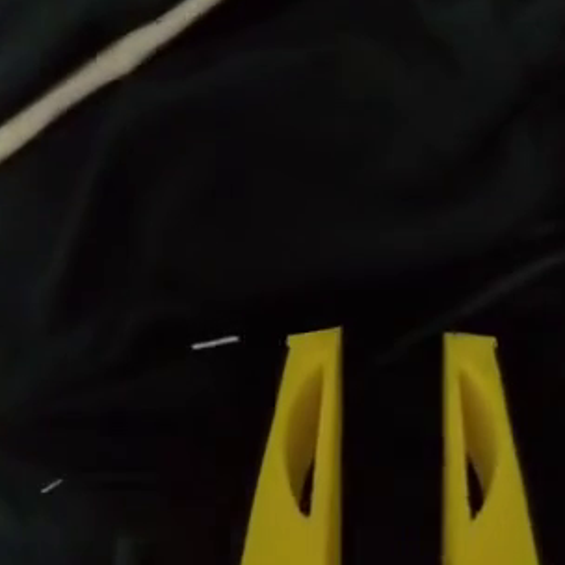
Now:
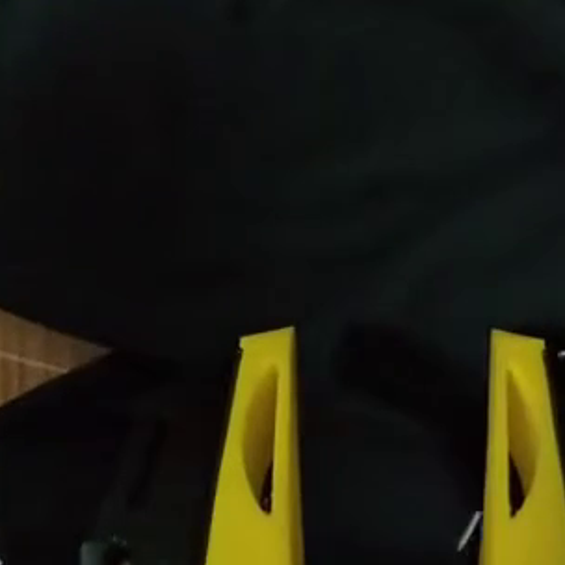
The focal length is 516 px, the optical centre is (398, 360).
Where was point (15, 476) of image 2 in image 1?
out of view
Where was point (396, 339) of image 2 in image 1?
[160, 432]
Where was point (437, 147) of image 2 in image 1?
[138, 238]
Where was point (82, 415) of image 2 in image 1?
out of view
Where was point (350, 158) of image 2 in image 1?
[75, 269]
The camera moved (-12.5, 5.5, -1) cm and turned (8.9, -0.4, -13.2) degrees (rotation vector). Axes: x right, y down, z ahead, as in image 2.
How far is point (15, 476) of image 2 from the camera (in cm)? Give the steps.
Same point in image 1: out of view, so can't triangulate
Depth ≈ 31.5 cm
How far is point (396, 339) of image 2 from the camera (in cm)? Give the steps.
Same point in image 1: (160, 432)
Lens distortion: too large to triangulate
Depth ≈ 24.5 cm
